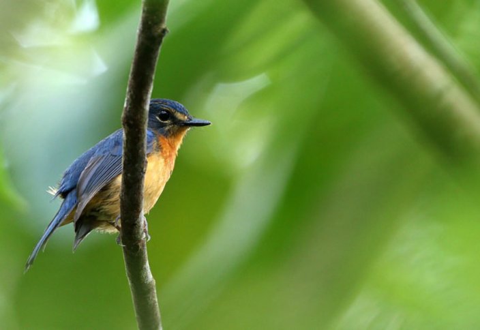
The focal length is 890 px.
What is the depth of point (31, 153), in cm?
25.7
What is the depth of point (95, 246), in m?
0.27
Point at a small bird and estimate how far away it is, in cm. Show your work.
Pixel: (106, 175)
Edges: (25, 265), (187, 112)
Span in pixels = sqrt((187 - 25)^2 + (265 - 112)^2) = 223 px
Physical span: about 12.3 cm
Distance = focal length * physical span / span in pixels = 890 * 12.3 / 223 = 49.1 cm
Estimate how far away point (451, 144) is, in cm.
21.0
